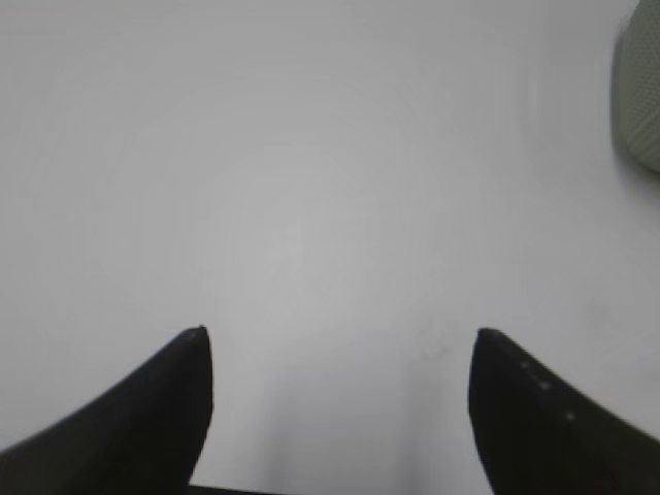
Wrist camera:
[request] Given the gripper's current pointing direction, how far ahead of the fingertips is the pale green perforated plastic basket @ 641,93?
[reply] Approximately 9.5 in.
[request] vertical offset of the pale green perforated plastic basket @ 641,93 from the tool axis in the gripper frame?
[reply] 1.6 in up.
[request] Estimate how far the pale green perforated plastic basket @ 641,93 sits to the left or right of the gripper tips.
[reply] 7.7 in to the right.
